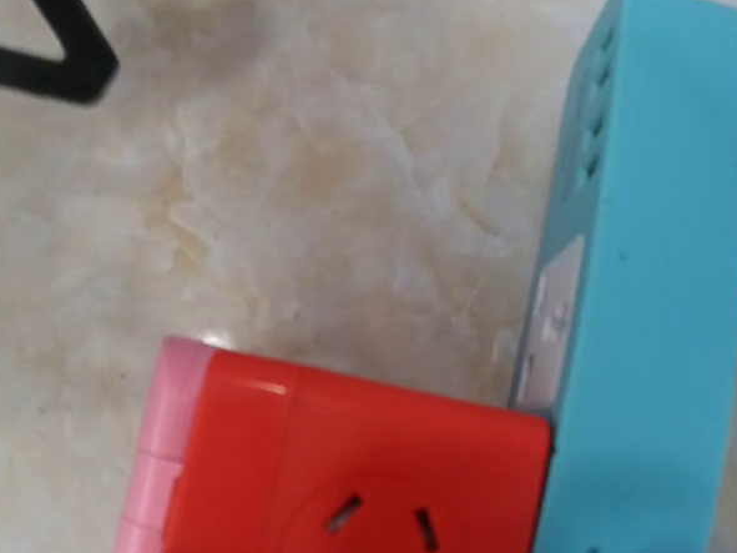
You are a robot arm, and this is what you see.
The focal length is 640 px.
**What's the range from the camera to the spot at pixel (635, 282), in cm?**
Approx. 10.7 cm.

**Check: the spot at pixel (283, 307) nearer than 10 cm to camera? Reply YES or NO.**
NO.

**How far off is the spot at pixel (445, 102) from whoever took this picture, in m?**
Approx. 0.187 m.

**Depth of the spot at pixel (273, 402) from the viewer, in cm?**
Approx. 10.6 cm.

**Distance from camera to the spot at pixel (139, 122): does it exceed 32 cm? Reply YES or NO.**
NO.

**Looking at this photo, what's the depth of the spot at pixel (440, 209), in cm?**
Approx. 17.9 cm.

